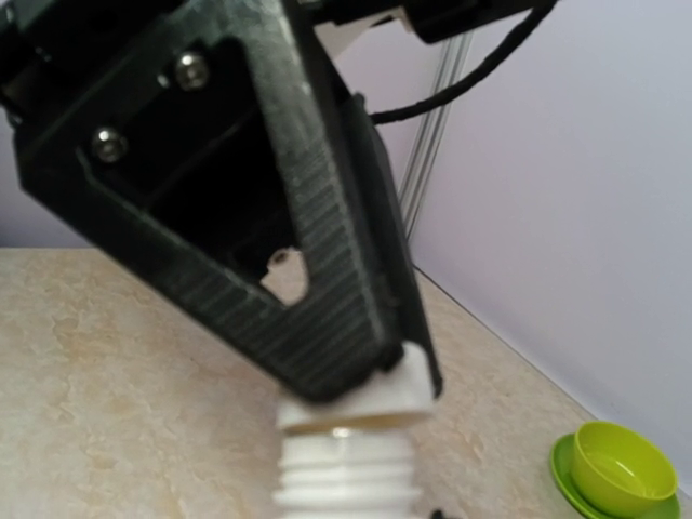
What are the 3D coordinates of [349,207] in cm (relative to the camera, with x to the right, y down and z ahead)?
(0.1, -0.8, 8.4)

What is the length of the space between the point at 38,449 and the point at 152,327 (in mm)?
216

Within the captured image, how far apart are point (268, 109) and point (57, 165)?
43 mm

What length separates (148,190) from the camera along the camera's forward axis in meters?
0.105

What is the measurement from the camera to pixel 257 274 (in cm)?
14.2

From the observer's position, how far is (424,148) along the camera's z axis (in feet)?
3.175

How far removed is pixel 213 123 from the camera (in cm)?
10.3

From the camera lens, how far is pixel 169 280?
8.8cm

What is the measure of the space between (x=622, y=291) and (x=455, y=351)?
232 millimetres

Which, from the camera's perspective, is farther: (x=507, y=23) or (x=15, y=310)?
(x=507, y=23)

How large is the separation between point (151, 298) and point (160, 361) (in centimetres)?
12.4

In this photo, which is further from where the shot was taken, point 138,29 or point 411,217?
point 411,217

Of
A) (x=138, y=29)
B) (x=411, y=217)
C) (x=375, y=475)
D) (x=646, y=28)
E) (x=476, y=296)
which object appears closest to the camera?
(x=375, y=475)

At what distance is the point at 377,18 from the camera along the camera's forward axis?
138 millimetres

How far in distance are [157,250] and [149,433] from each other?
1.346ft

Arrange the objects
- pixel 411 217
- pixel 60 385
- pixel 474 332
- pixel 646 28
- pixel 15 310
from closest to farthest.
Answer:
pixel 60 385 → pixel 15 310 → pixel 646 28 → pixel 474 332 → pixel 411 217

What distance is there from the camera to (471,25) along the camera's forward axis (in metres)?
0.132

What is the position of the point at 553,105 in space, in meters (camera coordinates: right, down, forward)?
(0.308, -0.224, 0.755)

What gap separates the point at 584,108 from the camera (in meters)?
0.710

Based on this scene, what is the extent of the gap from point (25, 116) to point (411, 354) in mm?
93

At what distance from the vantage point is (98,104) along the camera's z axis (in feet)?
0.317

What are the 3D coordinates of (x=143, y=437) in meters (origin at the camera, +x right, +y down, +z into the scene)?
(-0.167, 0.150, 0.440)

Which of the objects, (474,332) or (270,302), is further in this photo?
(474,332)
